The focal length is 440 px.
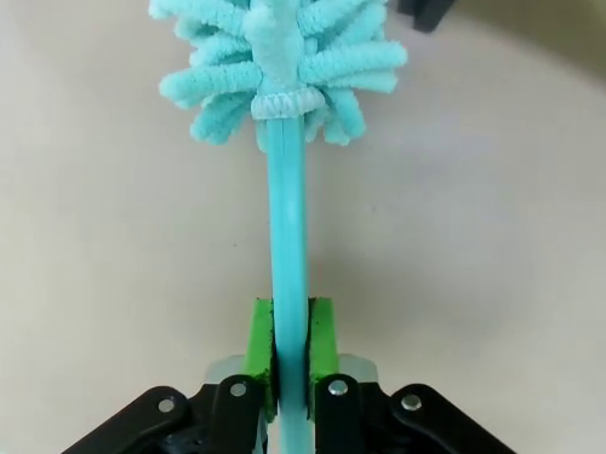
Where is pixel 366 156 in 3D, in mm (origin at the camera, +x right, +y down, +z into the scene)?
(33, -37, 226)

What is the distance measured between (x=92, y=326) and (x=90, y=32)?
0.602 feet

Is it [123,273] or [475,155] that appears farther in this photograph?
[123,273]

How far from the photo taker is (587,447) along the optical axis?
241mm

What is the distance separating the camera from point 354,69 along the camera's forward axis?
10.2 cm

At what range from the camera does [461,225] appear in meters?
0.23

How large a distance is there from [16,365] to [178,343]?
0.455 feet

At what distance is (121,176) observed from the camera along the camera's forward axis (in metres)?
0.24

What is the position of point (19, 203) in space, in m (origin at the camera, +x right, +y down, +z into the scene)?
(-0.183, -0.014, 0.244)

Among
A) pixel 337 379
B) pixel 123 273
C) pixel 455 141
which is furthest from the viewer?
pixel 123 273

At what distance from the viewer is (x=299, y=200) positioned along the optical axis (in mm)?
113

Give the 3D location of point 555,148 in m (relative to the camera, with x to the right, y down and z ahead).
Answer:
(0.143, -0.043, 0.218)

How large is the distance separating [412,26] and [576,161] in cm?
12.1

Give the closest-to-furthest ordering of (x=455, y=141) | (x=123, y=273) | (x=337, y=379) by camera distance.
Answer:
(x=337, y=379) → (x=455, y=141) → (x=123, y=273)

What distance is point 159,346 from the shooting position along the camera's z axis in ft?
0.82

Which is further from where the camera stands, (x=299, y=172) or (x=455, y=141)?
(x=455, y=141)

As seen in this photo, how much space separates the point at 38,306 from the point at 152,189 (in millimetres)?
119

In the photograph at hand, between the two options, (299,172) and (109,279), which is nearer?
(299,172)

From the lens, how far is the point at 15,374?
0.863 ft

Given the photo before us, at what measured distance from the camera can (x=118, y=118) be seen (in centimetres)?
23.2

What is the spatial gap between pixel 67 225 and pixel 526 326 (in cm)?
28.3

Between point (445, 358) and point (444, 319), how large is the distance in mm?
25

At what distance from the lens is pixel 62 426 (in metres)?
0.27
